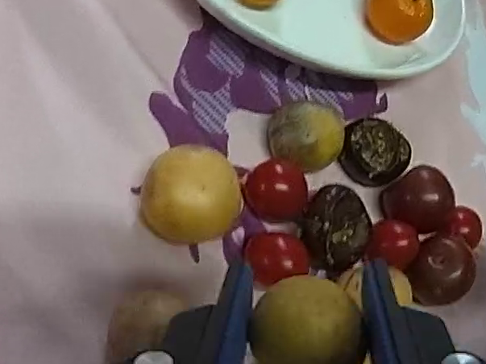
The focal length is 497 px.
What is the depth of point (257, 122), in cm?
27.4
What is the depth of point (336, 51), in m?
0.316
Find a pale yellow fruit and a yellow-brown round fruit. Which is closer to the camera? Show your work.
Pale yellow fruit: pixel (190, 192), depth: about 20.8 cm
Yellow-brown round fruit: pixel (307, 332), depth: about 10.1 cm
Compare the depths: 10.1 < 20.8
Closer: yellow-brown round fruit
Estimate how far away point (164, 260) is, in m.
0.219
